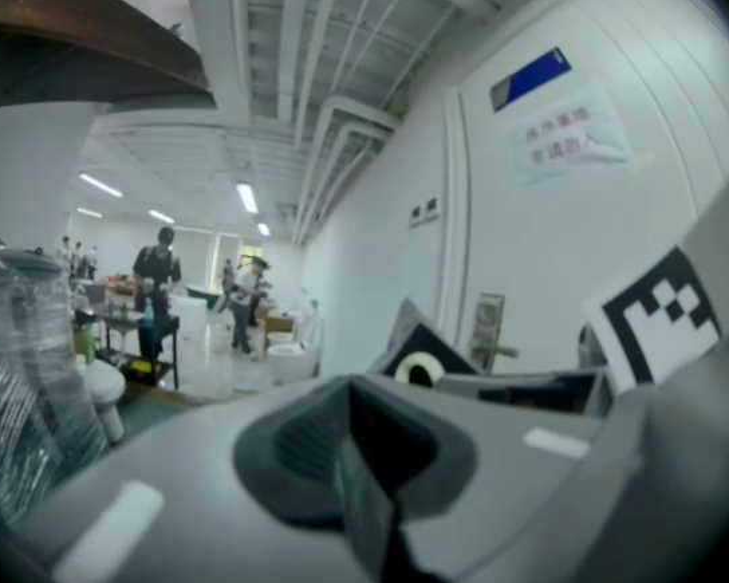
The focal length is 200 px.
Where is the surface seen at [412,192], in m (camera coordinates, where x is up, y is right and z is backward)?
(0.501, 0.250, -0.952)

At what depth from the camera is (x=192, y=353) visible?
246.1 cm

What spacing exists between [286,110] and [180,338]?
12.963ft

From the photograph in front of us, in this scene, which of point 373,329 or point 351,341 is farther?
point 351,341

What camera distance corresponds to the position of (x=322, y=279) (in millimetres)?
3025

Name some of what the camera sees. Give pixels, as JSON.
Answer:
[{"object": "white ring", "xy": [426, 363]}]

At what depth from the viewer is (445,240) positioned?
695 millimetres

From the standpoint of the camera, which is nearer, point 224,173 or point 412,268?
point 412,268

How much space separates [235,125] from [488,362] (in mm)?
2225

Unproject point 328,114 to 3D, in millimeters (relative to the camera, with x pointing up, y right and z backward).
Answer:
(1156, -210, -1029)

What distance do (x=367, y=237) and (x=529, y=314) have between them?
1.22 metres

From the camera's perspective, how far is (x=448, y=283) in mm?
672

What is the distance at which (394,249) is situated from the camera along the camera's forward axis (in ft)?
3.57

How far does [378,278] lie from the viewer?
4.051 feet

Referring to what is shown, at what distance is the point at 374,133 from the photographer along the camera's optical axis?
1206mm

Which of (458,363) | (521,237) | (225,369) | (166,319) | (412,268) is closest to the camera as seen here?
(458,363)

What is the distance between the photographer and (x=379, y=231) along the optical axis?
1283 mm

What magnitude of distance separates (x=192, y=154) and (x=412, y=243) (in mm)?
3046
